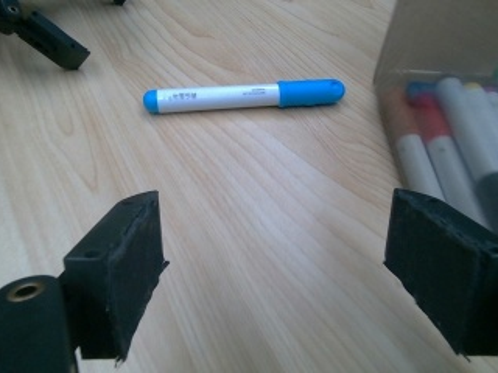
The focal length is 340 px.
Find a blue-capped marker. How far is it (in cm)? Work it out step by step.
Location: (299, 92)
Edges: (143, 102), (344, 90)
Apparent size = sqrt((344 - 143)^2 + (102 - 90)^2) = 201 px
Real size ≈ 13.4 cm
Depth = focal length * real size / apparent size = 340 * 13.4 / 201 = 22.7 cm
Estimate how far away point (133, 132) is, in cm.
21.7
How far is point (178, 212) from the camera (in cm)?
18.7
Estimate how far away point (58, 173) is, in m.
0.20
